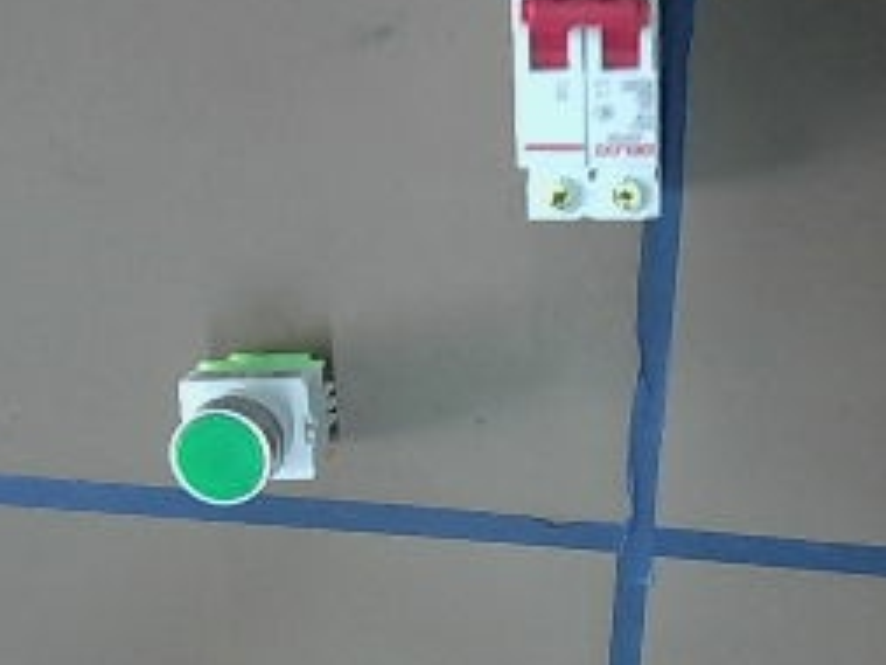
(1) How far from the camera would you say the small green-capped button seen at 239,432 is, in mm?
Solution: The depth is 427 mm.
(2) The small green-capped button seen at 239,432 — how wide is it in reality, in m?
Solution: That'd be about 0.027 m.
